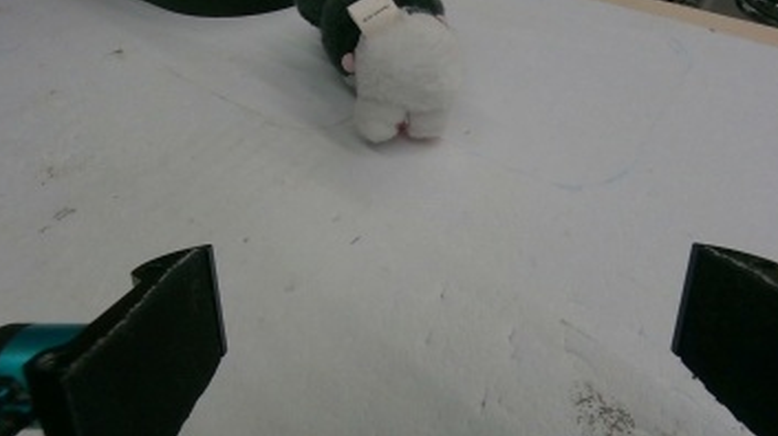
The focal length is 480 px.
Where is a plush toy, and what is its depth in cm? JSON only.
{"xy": [395, 58], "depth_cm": 19.8}
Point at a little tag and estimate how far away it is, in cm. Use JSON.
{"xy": [375, 12], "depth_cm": 19.7}
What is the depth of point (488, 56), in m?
0.290
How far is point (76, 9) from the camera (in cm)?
33.9
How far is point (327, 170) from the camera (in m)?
0.221
